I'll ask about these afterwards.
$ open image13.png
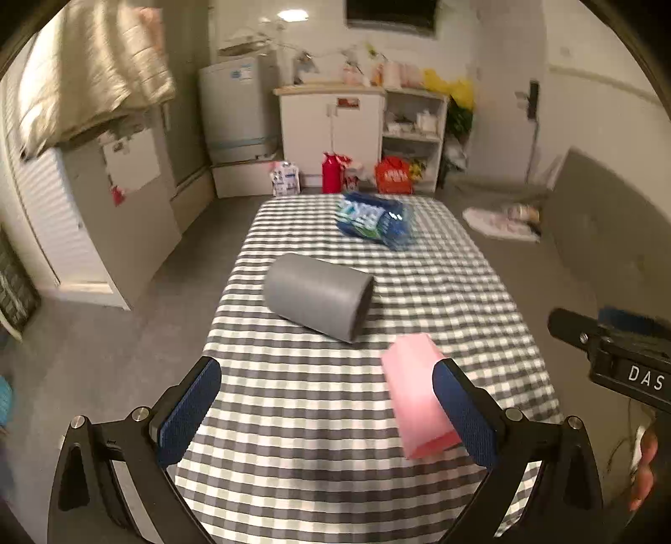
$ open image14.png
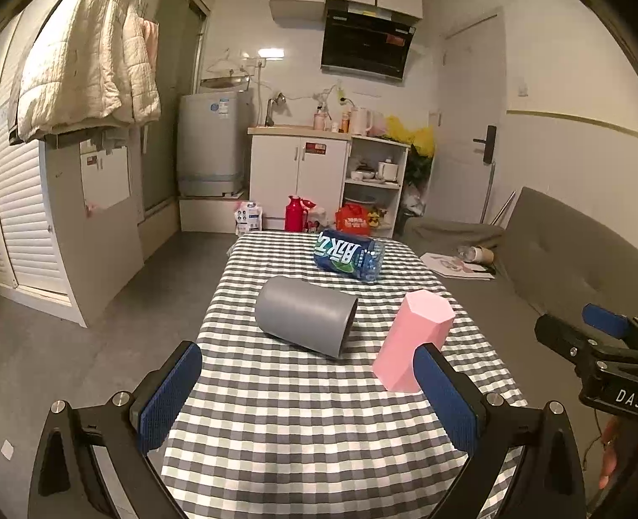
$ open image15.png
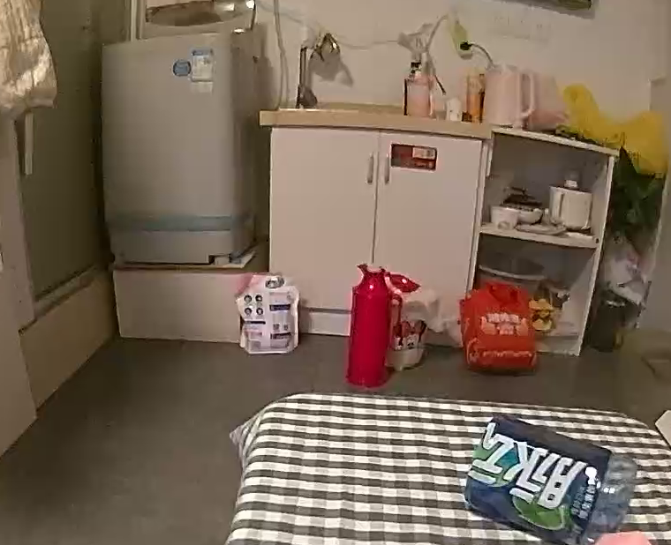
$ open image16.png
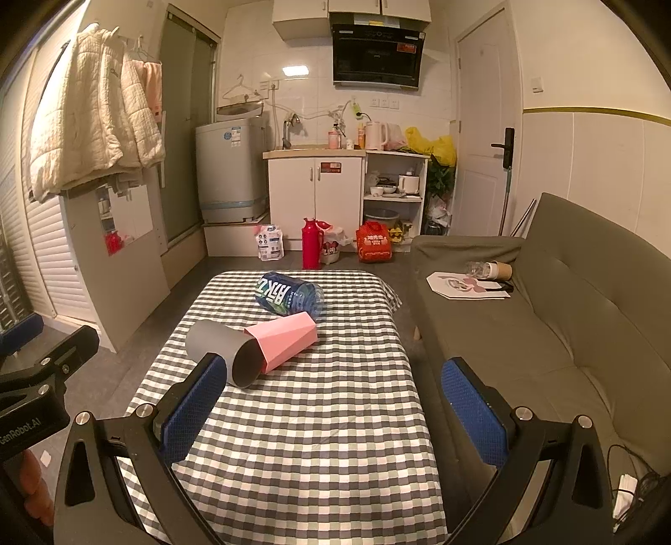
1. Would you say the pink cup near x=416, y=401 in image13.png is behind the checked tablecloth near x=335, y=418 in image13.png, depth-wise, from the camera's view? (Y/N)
N
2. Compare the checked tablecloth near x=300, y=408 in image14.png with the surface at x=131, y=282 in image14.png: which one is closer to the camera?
The checked tablecloth near x=300, y=408 in image14.png
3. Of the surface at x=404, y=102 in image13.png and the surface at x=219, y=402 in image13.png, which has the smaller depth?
The surface at x=219, y=402 in image13.png
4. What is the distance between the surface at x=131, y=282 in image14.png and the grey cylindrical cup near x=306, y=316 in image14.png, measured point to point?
Around 53.8 inches
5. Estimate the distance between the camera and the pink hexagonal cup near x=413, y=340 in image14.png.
Around 8.6 inches
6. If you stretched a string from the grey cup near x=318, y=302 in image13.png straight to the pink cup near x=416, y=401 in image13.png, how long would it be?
Around 4.8 inches
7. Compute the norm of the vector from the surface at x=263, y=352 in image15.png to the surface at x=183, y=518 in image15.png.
Around 34.0 inches
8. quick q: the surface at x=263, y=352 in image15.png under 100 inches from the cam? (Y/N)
Y
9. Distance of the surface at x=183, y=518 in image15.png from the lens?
Around 39.3 inches
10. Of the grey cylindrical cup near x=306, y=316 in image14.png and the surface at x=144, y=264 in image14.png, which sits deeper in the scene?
The surface at x=144, y=264 in image14.png
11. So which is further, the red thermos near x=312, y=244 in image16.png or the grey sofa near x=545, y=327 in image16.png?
The red thermos
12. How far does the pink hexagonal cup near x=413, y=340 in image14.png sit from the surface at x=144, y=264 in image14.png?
Around 63.5 inches
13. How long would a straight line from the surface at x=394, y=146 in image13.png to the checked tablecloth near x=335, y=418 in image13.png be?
Around 82.1 inches
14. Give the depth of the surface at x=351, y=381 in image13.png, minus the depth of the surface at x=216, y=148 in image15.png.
-58.4 inches
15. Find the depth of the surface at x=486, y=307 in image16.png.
Around 33.1 inches
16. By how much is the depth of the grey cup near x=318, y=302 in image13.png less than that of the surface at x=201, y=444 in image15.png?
40.8 inches
